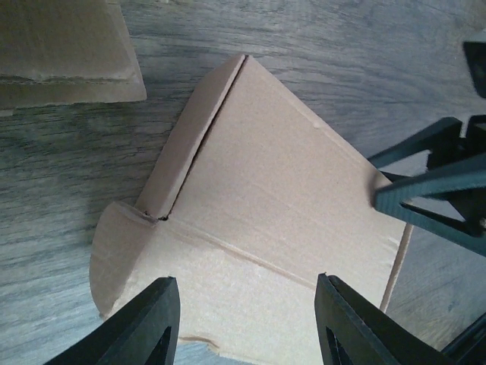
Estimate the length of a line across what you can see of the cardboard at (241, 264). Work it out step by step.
Actual size ≈ 14.1 cm
Opposite edges: (185, 340), (337, 134)
Size in the image = √((337 − 185)² + (340 − 134)²) = 256 px
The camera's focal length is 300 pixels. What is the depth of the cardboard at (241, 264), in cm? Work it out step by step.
Depth = focal length × actual size ÷ size in the image = 300 × 14.1 ÷ 256 = 16.5 cm
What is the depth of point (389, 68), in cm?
30.0
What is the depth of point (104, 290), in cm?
12.9
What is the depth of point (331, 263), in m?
0.182
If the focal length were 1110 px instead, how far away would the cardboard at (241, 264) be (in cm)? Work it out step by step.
Depth = focal length × actual size ÷ size in the image = 1110 × 14.1 ÷ 256 = 61.1 cm
